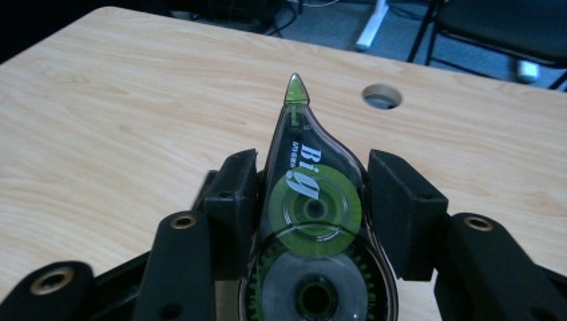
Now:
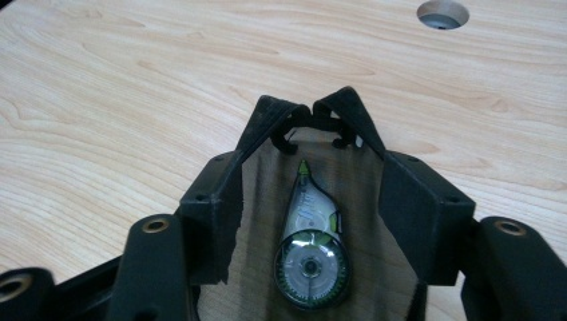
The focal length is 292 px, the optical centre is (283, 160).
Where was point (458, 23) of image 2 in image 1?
[394, 104]
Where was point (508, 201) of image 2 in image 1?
hidden
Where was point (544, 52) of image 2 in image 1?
[458, 132]
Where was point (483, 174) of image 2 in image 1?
hidden
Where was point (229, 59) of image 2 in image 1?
[202, 127]
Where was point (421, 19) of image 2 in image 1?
[366, 99]
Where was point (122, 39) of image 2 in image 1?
[106, 104]
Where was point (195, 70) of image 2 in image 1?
[172, 136]
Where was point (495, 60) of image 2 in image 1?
[422, 137]
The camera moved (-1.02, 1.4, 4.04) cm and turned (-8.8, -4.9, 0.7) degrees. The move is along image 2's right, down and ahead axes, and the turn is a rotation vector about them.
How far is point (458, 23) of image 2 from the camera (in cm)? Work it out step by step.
Match in image 1: (394, 104)
Lens distortion: small
With the camera's turn undone = (394, 104) rotated by (8.8, 4.9, -0.7) degrees = (428, 51)
Shift in x = 428 − 458 = -30 px
Pixels from centre = 428 − 283 = 145 px
Depth = (focal length × move right − pixels from centre × move ahead) / shift = (292 × (-1.02) − 145 × 4.04) / (-30) = (-297.84 − 585.8) / (-30) = -883.64 / (-30) = 29.5 cm
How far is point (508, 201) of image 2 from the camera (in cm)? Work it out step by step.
Match in image 1: hidden, so can't triangulate
Depth by eye ≈ 19.8 cm
